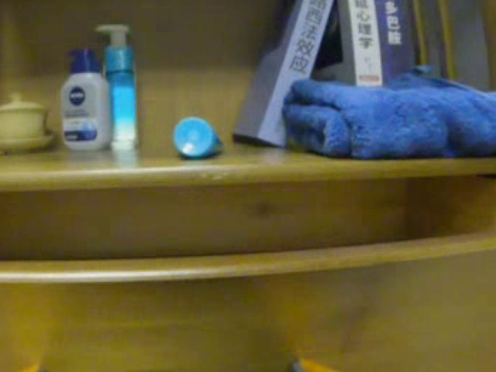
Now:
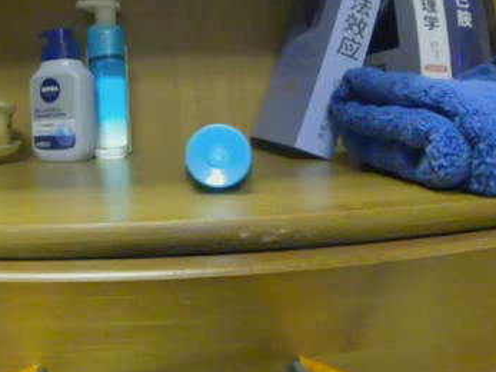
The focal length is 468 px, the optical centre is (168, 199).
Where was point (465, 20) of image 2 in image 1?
[395, 39]
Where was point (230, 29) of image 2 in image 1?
[216, 47]
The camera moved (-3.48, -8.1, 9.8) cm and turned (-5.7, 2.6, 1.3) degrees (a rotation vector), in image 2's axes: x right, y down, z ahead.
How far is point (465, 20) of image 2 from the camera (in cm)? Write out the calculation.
Match in image 1: (395, 39)
Lens distortion: too large to triangulate
Depth by eye: about 31.8 cm
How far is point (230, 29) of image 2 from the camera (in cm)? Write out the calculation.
Match in image 1: (216, 47)
Lens distortion: too large to triangulate
Depth by eye: about 47.8 cm
